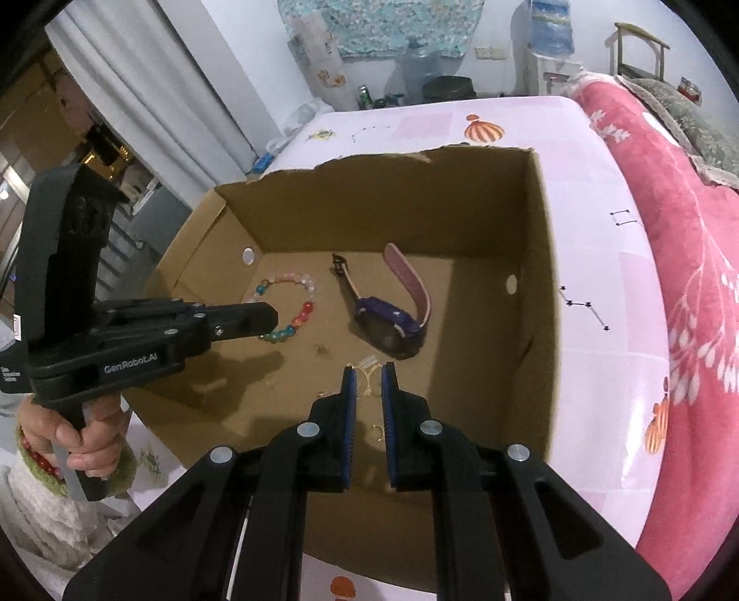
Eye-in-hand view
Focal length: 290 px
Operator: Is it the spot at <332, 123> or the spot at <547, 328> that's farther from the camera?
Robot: the spot at <332, 123>
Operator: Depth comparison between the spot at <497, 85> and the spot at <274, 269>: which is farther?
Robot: the spot at <497, 85>
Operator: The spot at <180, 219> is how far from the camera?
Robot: 121.0 centimeters
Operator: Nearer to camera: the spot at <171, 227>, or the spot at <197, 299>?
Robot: the spot at <197, 299>
